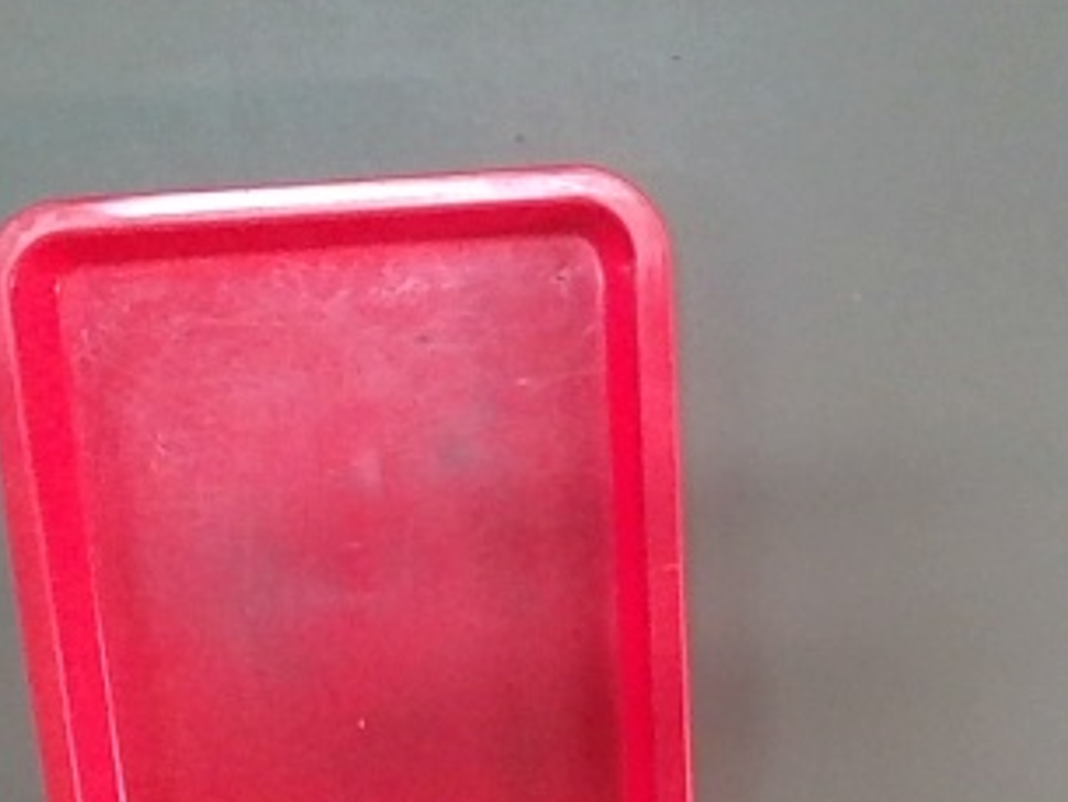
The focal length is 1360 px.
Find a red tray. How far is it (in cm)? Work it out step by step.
Pixel: (337, 439)
Edge pixels: (21, 608), (681, 565)
Apparent size = sqrt((681 - 21)^2 + (608 - 565)^2) = 661 px
Physical size: about 26.3 cm
Distance = focal length * physical size / apparent size = 1360 * 26.3 / 661 = 54.1 cm
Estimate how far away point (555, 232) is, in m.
0.534
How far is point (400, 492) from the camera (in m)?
0.559
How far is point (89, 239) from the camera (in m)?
0.515
